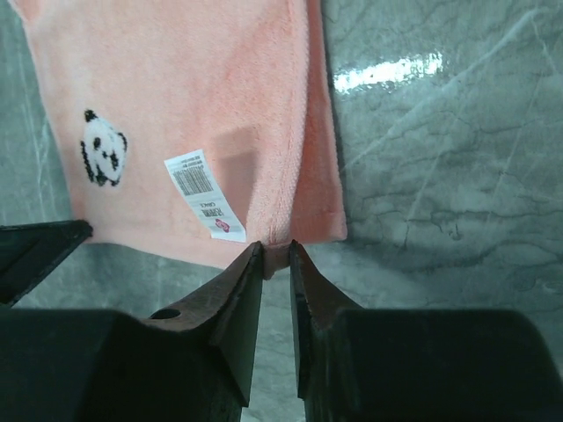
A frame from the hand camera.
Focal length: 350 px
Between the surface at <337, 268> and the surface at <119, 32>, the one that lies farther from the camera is the surface at <119, 32>.
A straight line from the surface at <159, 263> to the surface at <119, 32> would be 0.15 meters long.
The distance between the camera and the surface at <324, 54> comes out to 0.14 meters.
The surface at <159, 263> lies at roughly 0.26 meters from the camera.
